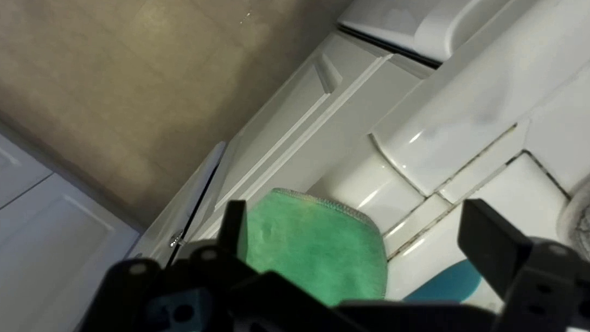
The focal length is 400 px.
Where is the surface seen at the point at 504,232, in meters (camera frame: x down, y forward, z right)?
(0.022, 0.131, 0.067)

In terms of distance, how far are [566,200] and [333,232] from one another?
146 mm

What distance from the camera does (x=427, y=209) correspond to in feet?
0.83

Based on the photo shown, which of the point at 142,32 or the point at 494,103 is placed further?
the point at 142,32

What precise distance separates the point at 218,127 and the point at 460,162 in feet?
3.37

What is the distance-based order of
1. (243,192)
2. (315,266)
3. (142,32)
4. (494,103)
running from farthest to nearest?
(142,32), (243,192), (315,266), (494,103)

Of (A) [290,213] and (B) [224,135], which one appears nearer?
(A) [290,213]

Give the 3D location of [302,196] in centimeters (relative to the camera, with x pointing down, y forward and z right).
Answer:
(2.1, 26.9, 0.5)

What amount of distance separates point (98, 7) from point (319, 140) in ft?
3.20

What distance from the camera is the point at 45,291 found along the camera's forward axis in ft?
2.76

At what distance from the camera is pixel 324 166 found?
329 millimetres

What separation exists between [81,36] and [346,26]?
770 mm

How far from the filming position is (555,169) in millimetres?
246

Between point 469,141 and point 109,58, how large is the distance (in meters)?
1.15

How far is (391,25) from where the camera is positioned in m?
0.48

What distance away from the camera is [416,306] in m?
0.10

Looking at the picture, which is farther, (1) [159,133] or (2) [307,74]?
(1) [159,133]

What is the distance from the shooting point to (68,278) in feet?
2.98

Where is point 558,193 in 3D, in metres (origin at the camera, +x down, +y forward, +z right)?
(0.017, 0.251, 0.162)

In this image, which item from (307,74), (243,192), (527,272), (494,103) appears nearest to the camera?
(527,272)

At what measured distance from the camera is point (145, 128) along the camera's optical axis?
1.21m

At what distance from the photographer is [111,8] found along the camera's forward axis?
108.8 centimetres

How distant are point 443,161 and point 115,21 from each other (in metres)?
1.12
